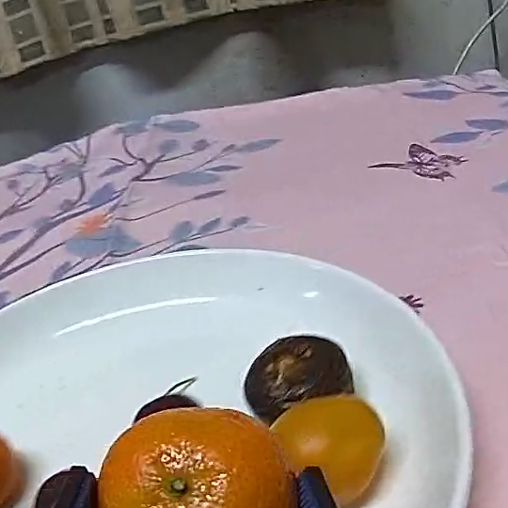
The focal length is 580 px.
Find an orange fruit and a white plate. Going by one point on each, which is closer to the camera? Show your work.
Orange fruit: at (196, 486), depth ≈ 10.5 cm
White plate: at (60, 372), depth ≈ 29.2 cm
Comparison: 10.5 < 29.2
Closer: orange fruit
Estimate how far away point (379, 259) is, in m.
0.315
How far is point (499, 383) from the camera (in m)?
0.214
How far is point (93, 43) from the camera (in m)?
0.926
